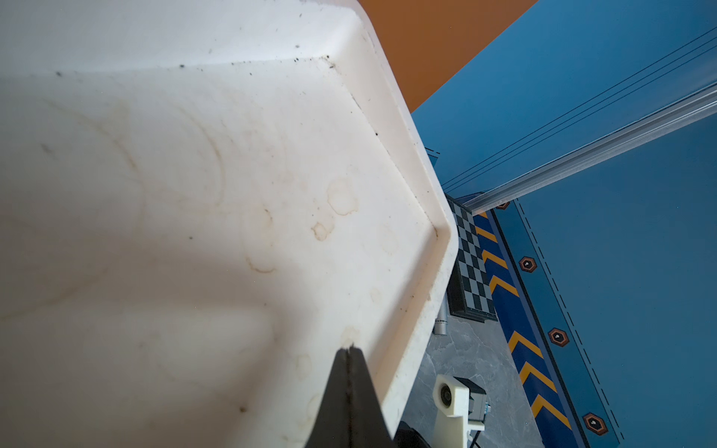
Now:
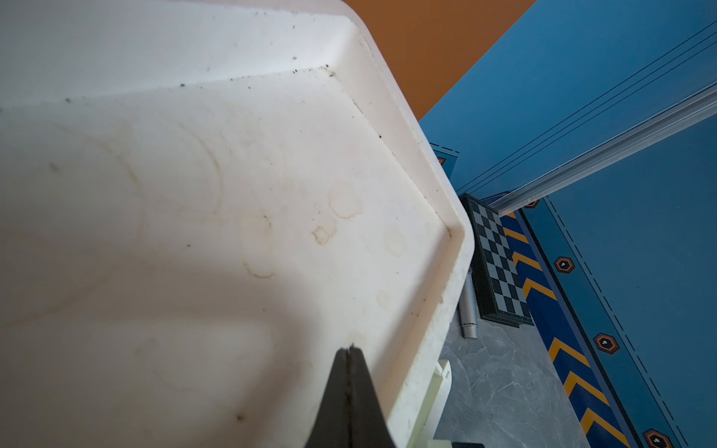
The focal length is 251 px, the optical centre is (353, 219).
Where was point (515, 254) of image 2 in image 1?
[485, 253]
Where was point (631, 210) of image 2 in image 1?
[590, 217]
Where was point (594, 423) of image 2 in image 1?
[542, 408]
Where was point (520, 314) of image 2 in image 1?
[486, 310]
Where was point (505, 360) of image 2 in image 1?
[470, 353]
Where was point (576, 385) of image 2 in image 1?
[530, 374]
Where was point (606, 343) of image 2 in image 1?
[558, 337]
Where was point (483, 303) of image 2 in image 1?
[453, 301]
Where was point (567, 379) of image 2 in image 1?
[522, 368]
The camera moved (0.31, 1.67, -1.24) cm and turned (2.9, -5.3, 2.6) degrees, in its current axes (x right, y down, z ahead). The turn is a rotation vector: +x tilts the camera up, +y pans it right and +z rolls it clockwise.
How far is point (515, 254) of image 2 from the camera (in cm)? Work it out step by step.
Same point in image 1: (485, 253)
Lens distortion: small
With the camera's turn undone = (485, 253) rotated by (-2.9, 5.3, -2.6) degrees = (519, 261)
Parallax in y = 261 - 254 = 7 px, too small to triangulate
Depth by eye ≈ 81.4 cm
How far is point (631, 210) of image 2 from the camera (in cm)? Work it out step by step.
Same point in image 1: (590, 217)
Lens distortion: small
With the camera's turn undone = (590, 217) rotated by (-2.9, 5.3, -2.6) degrees = (638, 218)
Parallax in y = 218 - 210 = 8 px, too small to triangulate
Depth by eye ≈ 61.6 cm
